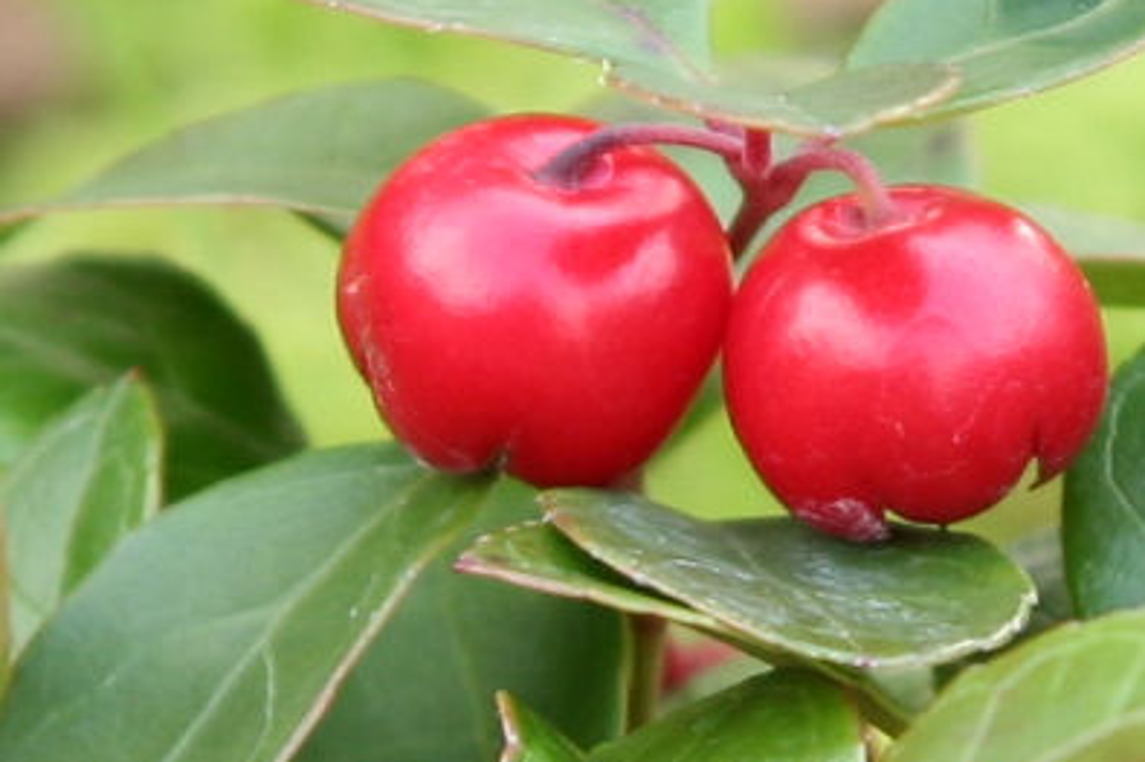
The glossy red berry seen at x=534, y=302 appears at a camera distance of 0.105 m.
